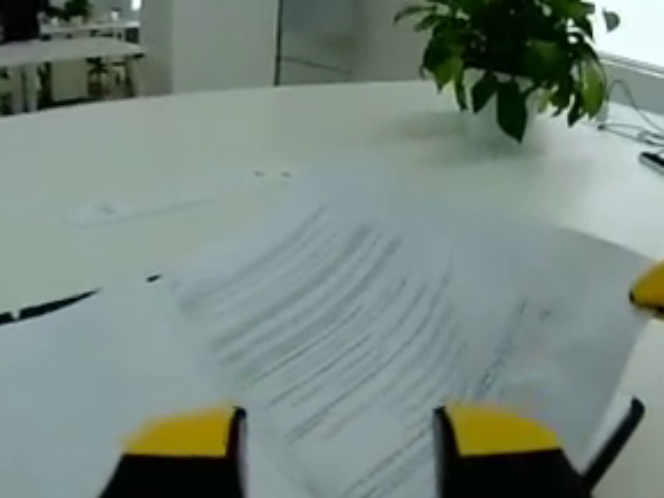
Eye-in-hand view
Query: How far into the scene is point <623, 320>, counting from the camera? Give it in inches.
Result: 6.9 inches
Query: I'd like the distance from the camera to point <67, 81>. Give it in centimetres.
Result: 406.5 centimetres
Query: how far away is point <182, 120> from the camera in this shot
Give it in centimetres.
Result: 81.7 centimetres
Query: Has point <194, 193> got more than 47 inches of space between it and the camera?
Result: no
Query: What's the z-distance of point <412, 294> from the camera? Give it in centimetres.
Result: 35.0 centimetres
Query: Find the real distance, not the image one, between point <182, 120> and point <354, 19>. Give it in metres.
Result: 2.665 metres
